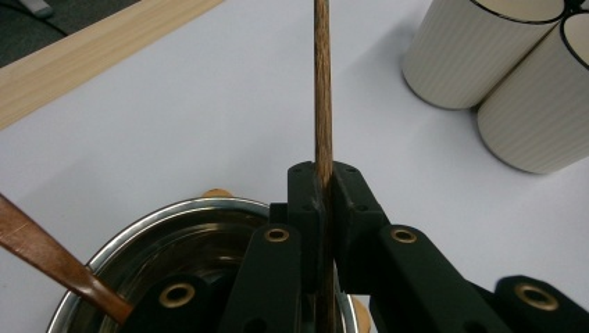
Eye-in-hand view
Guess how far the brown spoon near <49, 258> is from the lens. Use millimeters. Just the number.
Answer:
129
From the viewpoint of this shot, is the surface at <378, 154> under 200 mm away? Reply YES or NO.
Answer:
NO
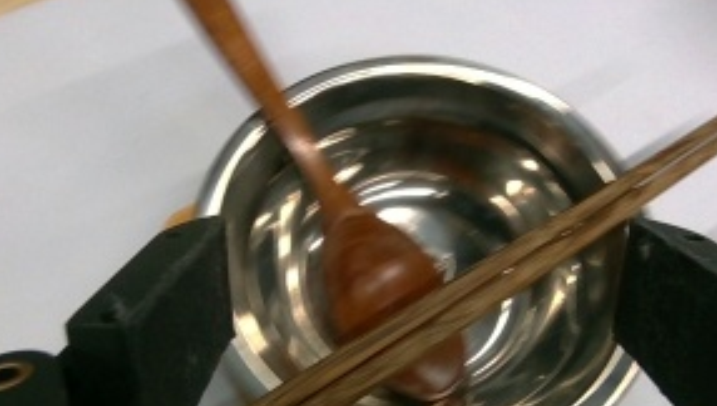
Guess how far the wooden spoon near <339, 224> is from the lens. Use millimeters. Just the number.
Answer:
175
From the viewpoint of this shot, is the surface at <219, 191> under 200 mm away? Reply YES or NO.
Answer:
YES
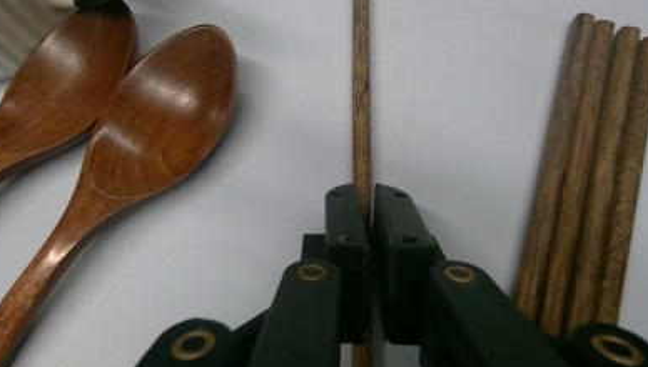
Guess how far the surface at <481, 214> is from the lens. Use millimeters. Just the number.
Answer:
115
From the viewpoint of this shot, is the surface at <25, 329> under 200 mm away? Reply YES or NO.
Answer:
YES
